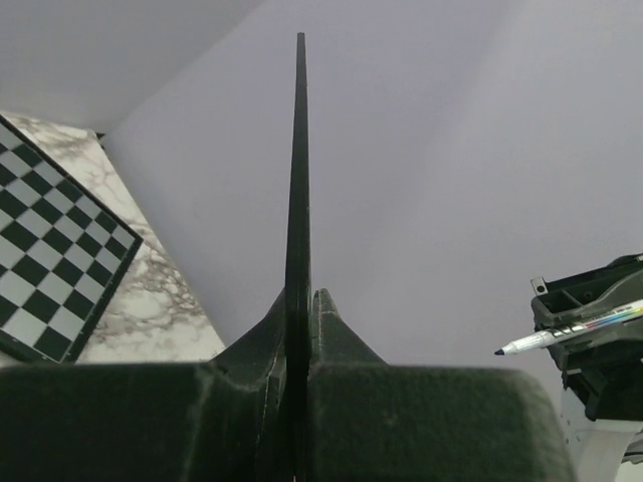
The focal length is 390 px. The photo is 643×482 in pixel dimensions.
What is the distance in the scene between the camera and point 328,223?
0.77 metres

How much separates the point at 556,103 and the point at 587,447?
1.714 feet

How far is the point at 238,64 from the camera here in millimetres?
767

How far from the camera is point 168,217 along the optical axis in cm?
83.2

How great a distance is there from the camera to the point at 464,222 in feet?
2.33

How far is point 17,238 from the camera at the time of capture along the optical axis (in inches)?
19.44

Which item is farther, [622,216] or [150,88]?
[150,88]

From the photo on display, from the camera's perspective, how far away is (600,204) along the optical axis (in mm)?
658

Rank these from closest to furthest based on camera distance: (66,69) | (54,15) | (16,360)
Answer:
1. (16,360)
2. (54,15)
3. (66,69)

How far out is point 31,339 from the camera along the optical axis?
440mm

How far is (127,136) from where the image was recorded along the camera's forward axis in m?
0.84

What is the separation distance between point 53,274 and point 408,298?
1.878ft

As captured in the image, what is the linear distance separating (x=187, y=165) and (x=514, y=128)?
24.77 inches

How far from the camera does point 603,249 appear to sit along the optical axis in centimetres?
66.8

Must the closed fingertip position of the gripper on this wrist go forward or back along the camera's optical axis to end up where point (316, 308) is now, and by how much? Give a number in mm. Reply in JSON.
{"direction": "back", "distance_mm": 32}

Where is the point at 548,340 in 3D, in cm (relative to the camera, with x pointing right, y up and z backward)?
(15.5, -6.6, -26.9)

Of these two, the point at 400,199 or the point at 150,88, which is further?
the point at 150,88

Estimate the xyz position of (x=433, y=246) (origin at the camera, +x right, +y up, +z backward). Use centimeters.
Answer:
(20.2, -0.1, -72.7)

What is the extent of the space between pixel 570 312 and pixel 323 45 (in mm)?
643

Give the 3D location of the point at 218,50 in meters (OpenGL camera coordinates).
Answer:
(-0.209, 0.385, -0.771)

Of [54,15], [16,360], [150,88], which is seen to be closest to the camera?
[16,360]

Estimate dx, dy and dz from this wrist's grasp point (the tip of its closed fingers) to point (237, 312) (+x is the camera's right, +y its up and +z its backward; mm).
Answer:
(-177, -123, -683)

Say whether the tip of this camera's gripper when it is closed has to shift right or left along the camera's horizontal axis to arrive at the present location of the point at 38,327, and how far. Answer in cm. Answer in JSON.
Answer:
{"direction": "left", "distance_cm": 32.9}

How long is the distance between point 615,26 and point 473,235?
0.39 meters

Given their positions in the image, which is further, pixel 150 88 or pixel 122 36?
pixel 150 88

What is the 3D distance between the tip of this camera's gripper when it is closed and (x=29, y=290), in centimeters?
47.7

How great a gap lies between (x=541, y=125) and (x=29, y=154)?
0.82m
